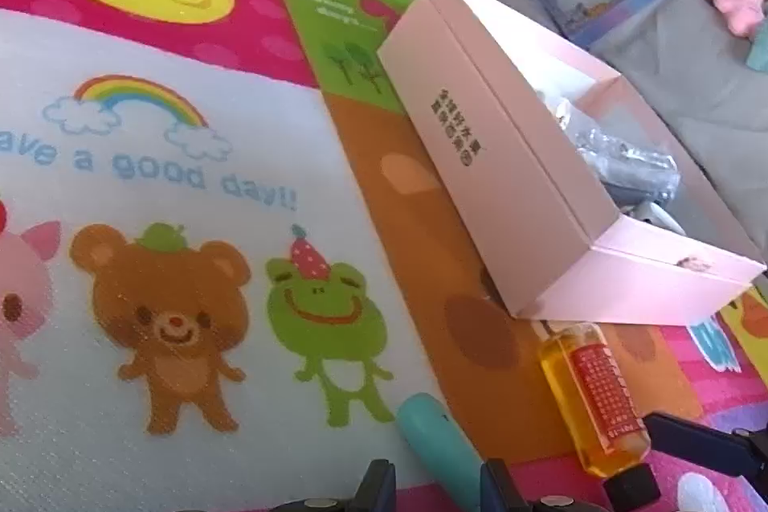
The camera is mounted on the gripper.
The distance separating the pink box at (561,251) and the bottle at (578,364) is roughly 5 cm.
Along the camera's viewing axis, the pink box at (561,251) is 24 cm out.
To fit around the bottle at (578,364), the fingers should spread 3 cm.
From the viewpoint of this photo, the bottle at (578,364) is 24 cm away.
